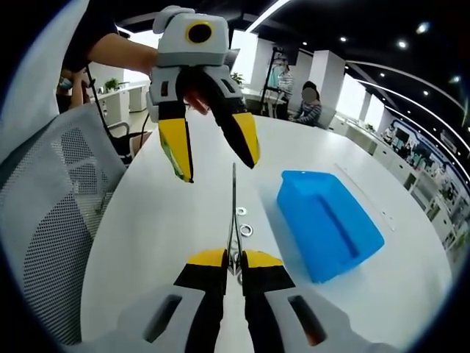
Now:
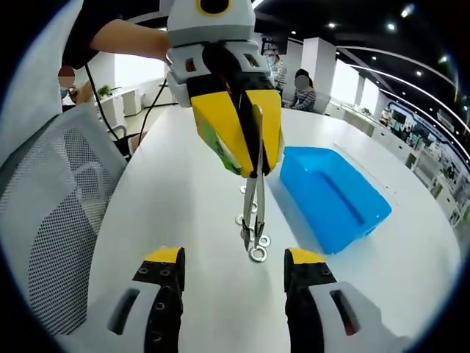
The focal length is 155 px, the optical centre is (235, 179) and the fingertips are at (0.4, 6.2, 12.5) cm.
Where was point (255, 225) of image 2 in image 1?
[239, 250]
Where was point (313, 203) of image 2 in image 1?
[306, 232]
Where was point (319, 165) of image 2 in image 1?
[317, 189]
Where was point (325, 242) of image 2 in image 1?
[314, 270]
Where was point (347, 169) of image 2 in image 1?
[344, 195]
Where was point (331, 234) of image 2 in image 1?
[321, 263]
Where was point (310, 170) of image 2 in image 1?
[307, 194]
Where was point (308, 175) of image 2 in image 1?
[304, 199]
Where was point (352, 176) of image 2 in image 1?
[348, 202]
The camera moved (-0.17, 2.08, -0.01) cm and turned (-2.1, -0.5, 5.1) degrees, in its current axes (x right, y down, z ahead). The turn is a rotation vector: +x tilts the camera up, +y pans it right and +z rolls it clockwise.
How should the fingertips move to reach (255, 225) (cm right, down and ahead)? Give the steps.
Match in image 1: (239, 250)
Lens distortion: too large to triangulate
Depth ≈ 10.3 cm
Right of the camera = (x − centre x) × depth / focal length = (255 − 235) × 10.3 / 155 = 1.3 cm
Down from the camera = (y − centre y) × depth / focal length = (225 − 179) × 10.3 / 155 = 3.1 cm
From the fingertips = (right, down, depth) − fingertips = (1.3, 3.1, 10.3) − (0.4, 6.2, 12.5) = (0.9, -3.1, -2.2) cm
Between the fingers? no
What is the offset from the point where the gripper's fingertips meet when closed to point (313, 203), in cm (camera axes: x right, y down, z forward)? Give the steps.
Match in image 1: (306, 232)
Lens distortion: too large to triangulate
Depth ≈ 17.1 cm
Right of the camera ≈ 9.4 cm
Down from the camera ≈ 2.9 cm
From the fingertips = (right, down, depth) − fingertips = (9.4, 2.9, 17.1) − (0.4, 6.2, 12.5) = (9.0, -3.3, 4.6) cm
Between the fingers? no
